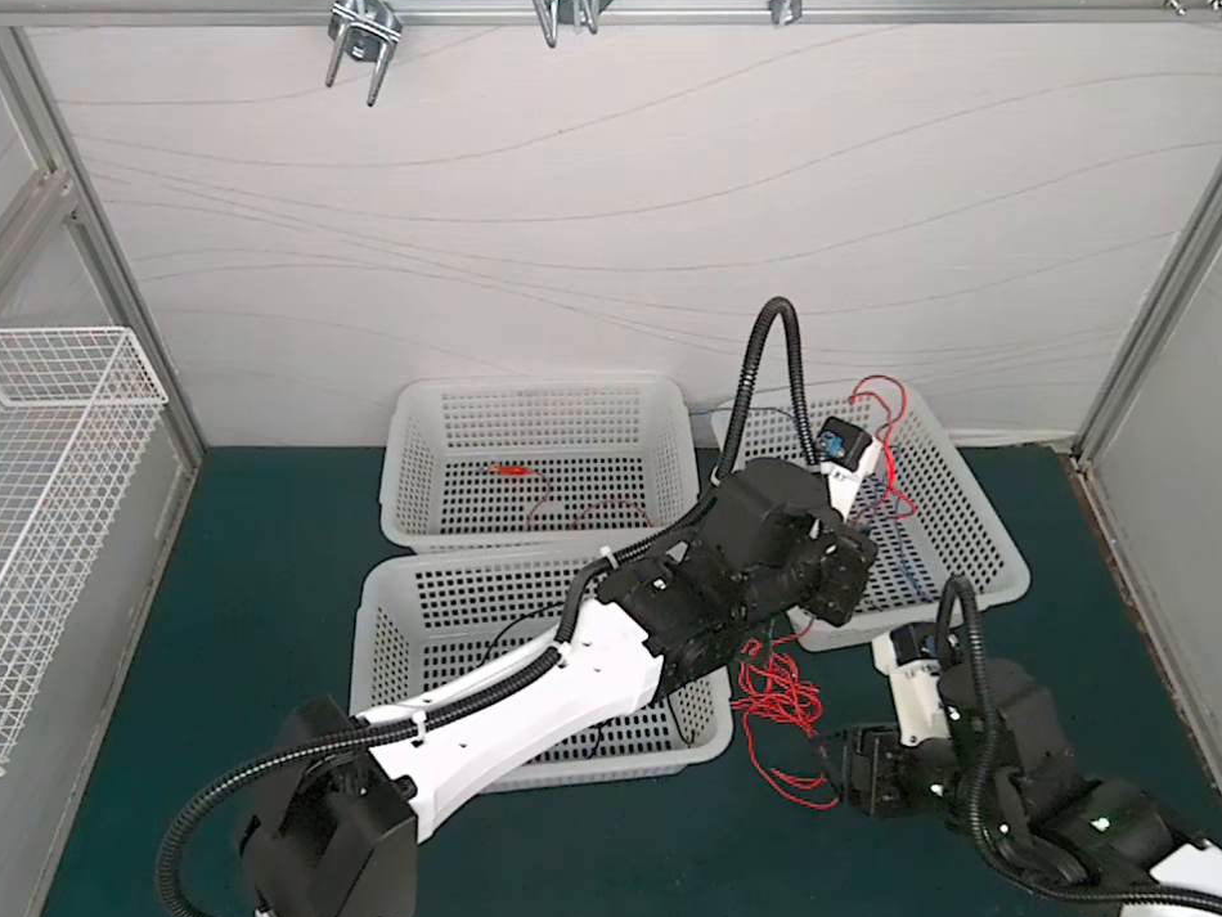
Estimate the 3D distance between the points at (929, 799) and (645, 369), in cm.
67.8
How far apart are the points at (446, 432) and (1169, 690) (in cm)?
89.4
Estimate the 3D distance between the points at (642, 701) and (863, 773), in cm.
23.7
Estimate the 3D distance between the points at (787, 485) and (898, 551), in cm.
56.9
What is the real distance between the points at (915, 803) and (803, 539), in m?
0.244
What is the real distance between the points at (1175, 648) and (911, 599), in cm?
32.6
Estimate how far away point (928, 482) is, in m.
1.135
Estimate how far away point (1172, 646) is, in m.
1.120
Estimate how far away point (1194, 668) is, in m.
1.084
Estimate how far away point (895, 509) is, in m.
1.153
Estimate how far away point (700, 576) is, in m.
0.626
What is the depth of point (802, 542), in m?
0.615
